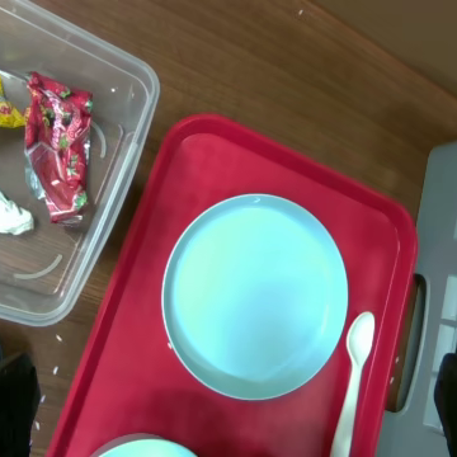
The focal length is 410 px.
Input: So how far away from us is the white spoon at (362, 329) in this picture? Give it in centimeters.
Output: 42.2 cm
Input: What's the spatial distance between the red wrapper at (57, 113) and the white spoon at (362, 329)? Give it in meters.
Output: 0.347 m
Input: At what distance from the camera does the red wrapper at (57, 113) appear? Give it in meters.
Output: 0.327 m
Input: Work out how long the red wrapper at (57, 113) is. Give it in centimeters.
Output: 10.9 cm
